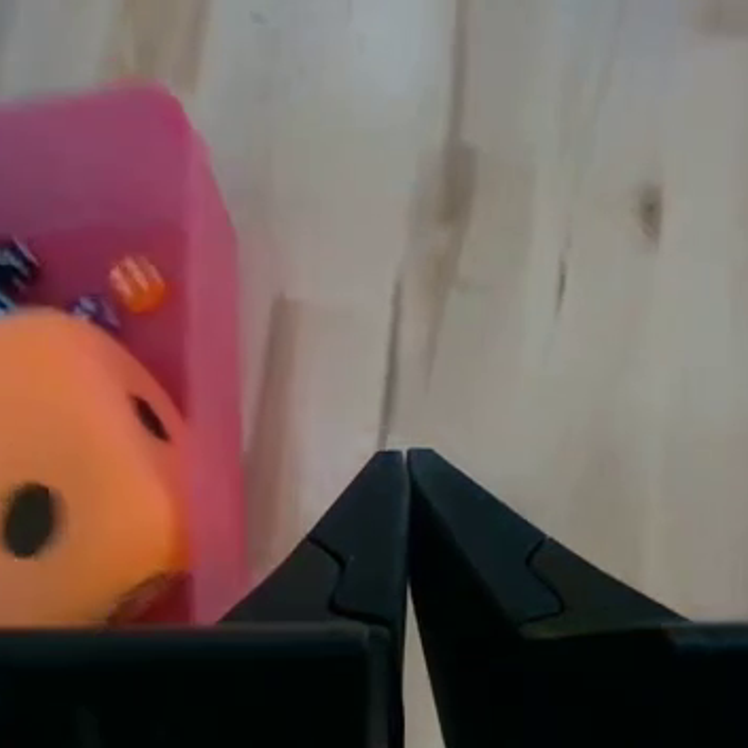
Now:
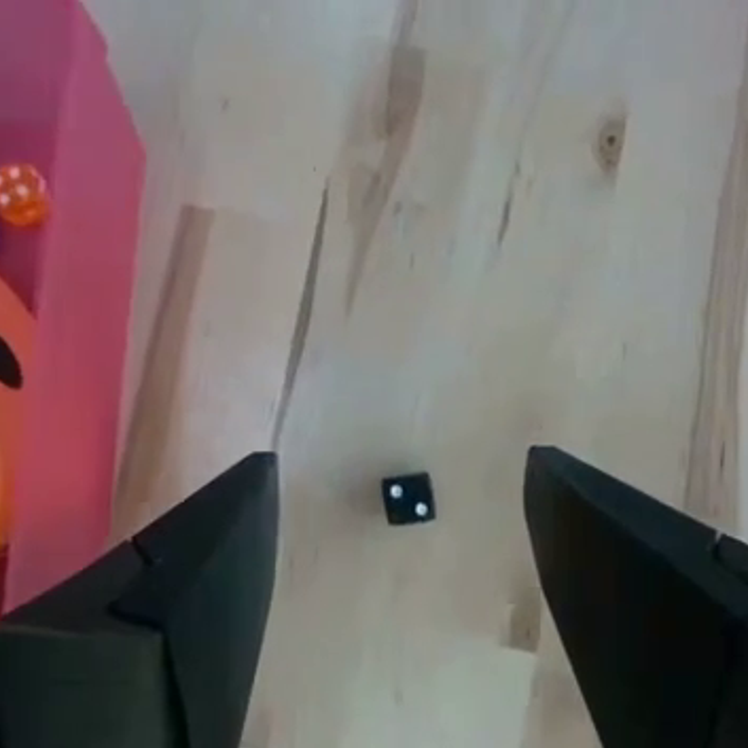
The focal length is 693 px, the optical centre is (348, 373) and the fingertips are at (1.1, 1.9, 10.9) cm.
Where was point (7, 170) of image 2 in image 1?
[125, 264]
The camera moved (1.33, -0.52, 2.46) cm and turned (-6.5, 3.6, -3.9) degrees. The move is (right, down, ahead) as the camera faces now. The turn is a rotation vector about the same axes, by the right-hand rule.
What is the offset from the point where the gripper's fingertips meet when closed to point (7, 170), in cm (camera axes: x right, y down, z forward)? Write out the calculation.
In image 1: (125, 264)
Lens distortion: small
With the camera's turn undone = (125, 264) rotated by (6.5, -3.6, 3.9) degrees = (80, 161)
Parallax in x = 80 - 7 = 73 px
Pixels from centre = 80 - 348 = -268 px
Depth = (focal length · move right - pixels from centre · move ahead) / parallax = (693 · 1.33 - (-268) · 2.46) / 73 = (921.69 - (-659.28)) / 73 = 1580.97 / 73 = 21.7 cm
Right of the camera = (x - centre x) · depth / focal length = (7 - 348) · 21.7 / 693 = -10.7 cm
Down from the camera = (y - centre y) · depth / focal length = (170 - 373) · 21.7 / 693 = -6.4 cm
From the fingertips = (right, down, depth) - fingertips = (-10.7, -6.4, 21.7) - (1.1, 1.9, 10.9) = (-11.8, -8.3, 10.8) cm
Is that point where the fingertips would close? no
